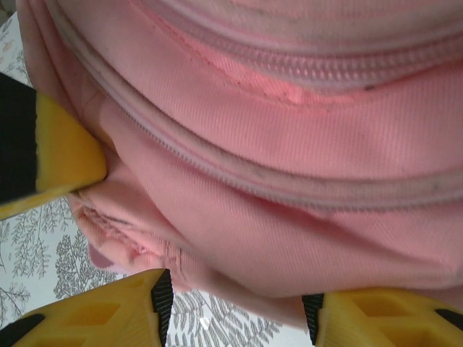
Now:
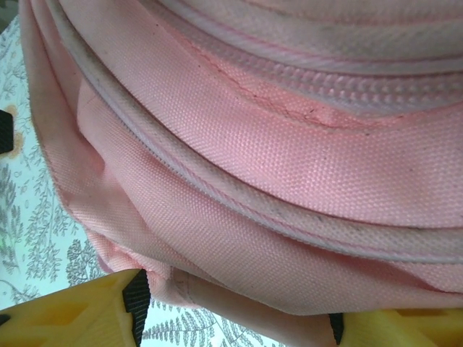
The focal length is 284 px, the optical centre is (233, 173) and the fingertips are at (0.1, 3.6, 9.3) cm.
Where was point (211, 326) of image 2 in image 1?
[200, 307]
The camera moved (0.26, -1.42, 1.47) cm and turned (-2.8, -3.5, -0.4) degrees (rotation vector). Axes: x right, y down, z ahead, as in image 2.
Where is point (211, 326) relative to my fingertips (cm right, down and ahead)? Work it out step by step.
Same point in image 1: (200, 307)
Lens distortion: small
With the camera's turn undone = (200, 307) rotated by (2.8, 3.5, 0.4) degrees = (217, 290)
Shift in y = 290 - 326 = -36 px
Pixels from centre = 290 - 173 = 117 px
Depth = (focal length * move down - pixels from centre * move ahead) / shift = (284 * (-1.42) - 117 * 1.47) / (-36) = (-403.28 - 171.99) / (-36) = -575.27 / (-36) = 16.0 cm
Right of the camera = (x - centre x) * depth / focal length = (211 - 233) * 16.0 / 284 = -1.2 cm
Down from the camera = (y - centre y) * depth / focal length = (326 - 173) * 16.0 / 284 = 8.6 cm
From the fingertips = (right, down, depth) - fingertips = (-1.2, 8.6, 16.0) - (0.1, 3.6, 9.3) = (-1.3, 5.0, 6.7) cm
If I closed now, would that point be between the fingertips? no
